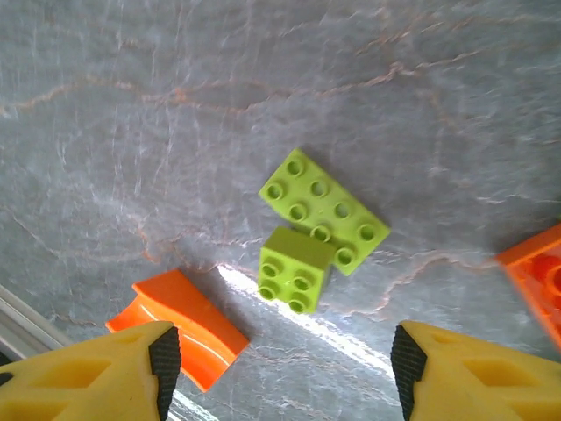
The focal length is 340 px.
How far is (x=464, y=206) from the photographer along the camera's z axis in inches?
6.35

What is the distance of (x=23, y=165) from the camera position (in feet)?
0.816

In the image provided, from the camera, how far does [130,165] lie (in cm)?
21.9

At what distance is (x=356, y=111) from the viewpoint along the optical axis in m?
0.175

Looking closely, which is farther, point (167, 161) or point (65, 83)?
point (65, 83)

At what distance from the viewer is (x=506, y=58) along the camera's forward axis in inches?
6.03

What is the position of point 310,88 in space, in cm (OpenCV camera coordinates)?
(1.4, -6.3, 18.1)

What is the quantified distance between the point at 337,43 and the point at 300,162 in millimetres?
65

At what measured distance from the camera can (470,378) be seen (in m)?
0.062

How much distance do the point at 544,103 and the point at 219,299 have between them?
7.53 inches

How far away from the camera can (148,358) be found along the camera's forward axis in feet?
0.243

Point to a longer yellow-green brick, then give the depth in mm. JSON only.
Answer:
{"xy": [324, 210], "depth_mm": 171}

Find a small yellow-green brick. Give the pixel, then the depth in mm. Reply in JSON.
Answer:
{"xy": [294, 267], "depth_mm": 157}

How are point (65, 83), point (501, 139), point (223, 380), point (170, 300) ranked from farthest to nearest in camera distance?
point (65, 83) → point (223, 380) → point (170, 300) → point (501, 139)

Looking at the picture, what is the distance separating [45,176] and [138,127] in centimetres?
8.7

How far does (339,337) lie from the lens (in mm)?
183

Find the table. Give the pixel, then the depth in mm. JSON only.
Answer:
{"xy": [131, 105], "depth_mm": 217}

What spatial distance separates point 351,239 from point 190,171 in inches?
4.08

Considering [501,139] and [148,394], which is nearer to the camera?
[148,394]

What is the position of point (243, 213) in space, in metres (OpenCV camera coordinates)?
(-0.023, 0.003, 0.196)
